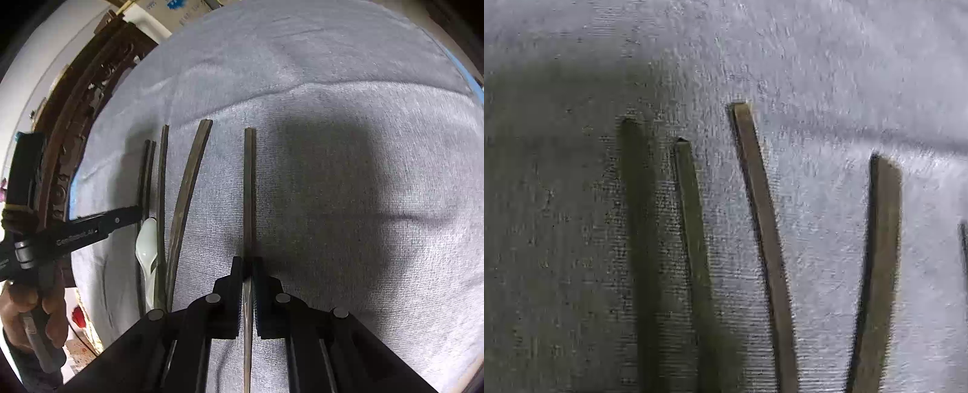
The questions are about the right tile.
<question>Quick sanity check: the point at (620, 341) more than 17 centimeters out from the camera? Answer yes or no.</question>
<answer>no</answer>
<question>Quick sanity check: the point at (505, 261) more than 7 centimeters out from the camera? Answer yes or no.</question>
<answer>yes</answer>
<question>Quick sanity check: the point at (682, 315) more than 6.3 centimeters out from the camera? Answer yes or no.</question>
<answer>yes</answer>
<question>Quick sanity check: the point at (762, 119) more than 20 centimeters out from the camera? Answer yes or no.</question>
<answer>no</answer>
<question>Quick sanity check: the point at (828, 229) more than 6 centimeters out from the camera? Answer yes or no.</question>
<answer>yes</answer>
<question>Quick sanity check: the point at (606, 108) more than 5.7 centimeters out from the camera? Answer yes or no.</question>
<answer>yes</answer>
